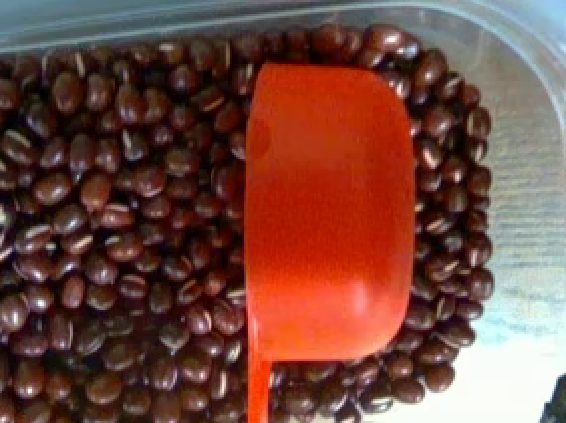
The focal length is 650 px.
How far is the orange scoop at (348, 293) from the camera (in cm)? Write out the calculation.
Real span ≈ 2.7 cm
Endpoints: (249, 293), (408, 293)
Apparent span = 408 - 249 = 159 px
Depth = focal length · real span / apparent span = 650 · 2.7 / 159 = 11.0 cm
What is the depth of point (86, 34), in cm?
11.2
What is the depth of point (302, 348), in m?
0.113
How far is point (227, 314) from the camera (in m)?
0.132
